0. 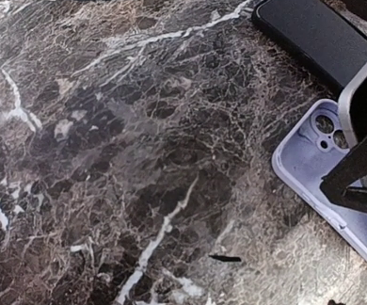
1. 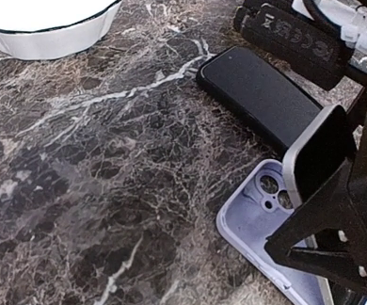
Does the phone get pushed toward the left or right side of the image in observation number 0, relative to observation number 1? right
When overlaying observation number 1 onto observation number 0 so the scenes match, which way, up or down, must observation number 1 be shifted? up
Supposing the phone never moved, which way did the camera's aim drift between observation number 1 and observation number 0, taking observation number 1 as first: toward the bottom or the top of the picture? the bottom
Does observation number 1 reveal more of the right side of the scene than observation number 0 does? yes
